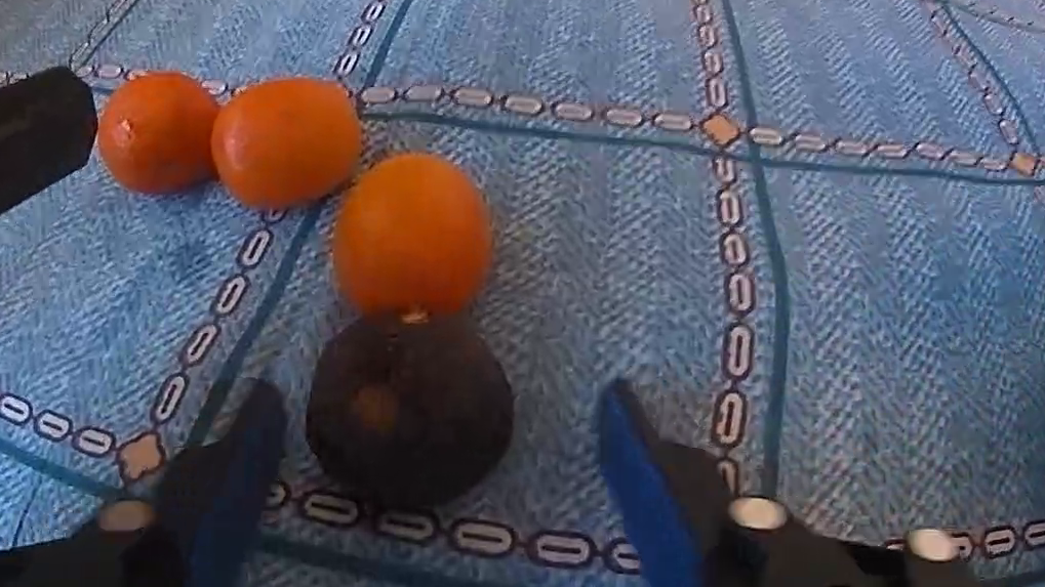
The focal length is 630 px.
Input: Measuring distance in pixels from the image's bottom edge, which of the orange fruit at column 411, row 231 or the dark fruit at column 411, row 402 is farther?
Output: the orange fruit
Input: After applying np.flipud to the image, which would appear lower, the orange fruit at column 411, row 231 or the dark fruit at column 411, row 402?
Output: the orange fruit
